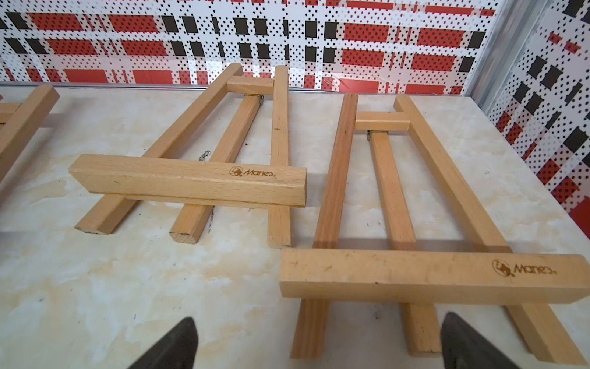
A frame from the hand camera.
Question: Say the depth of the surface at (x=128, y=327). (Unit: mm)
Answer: roughly 175mm

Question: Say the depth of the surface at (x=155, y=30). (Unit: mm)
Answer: roughly 418mm

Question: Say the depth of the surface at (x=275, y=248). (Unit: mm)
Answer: roughly 212mm

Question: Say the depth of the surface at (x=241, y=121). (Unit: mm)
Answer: roughly 316mm

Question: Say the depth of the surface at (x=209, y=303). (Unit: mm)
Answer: roughly 183mm

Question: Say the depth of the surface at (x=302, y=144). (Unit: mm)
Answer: roughly 310mm

